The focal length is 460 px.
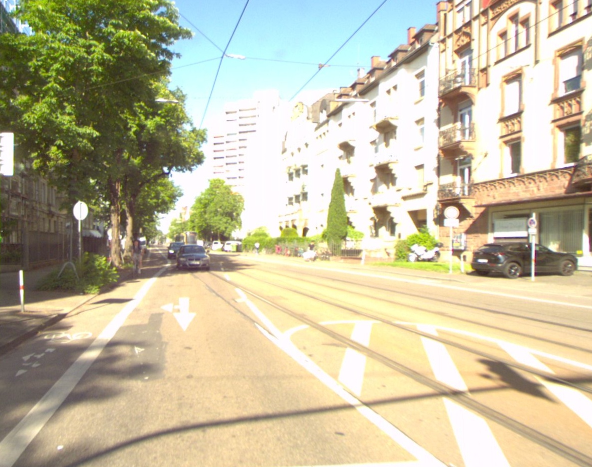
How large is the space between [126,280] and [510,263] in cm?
1643

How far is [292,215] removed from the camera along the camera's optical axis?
6084cm

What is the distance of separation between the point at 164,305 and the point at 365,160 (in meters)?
36.8

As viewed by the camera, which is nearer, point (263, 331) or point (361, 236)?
point (263, 331)

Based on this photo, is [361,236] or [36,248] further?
[361,236]

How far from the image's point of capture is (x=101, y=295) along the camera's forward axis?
13.8 meters

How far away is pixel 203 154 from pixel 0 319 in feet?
106

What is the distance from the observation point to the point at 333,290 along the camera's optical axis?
52.4 ft

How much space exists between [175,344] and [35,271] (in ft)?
55.4

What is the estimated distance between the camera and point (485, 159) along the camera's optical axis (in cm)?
3096

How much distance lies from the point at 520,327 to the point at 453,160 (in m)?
25.2

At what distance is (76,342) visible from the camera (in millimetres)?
7215

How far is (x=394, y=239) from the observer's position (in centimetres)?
4052

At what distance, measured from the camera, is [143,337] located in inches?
305

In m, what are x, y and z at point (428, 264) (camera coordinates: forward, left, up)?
(28.03, -6.95, -1.82)

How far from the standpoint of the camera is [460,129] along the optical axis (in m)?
33.6

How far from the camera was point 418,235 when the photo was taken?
33.9 metres

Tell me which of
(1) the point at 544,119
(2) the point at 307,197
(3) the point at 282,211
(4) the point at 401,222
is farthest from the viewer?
(3) the point at 282,211

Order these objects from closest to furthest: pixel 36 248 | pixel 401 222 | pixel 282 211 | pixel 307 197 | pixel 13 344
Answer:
pixel 13 344
pixel 36 248
pixel 401 222
pixel 307 197
pixel 282 211

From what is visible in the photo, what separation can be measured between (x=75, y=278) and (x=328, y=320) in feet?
28.0

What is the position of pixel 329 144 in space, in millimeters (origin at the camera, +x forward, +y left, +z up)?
(55000, -3067, 10199)

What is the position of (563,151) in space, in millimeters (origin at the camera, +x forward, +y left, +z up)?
(26216, -12568, 3992)

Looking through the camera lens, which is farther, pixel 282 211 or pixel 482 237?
pixel 282 211
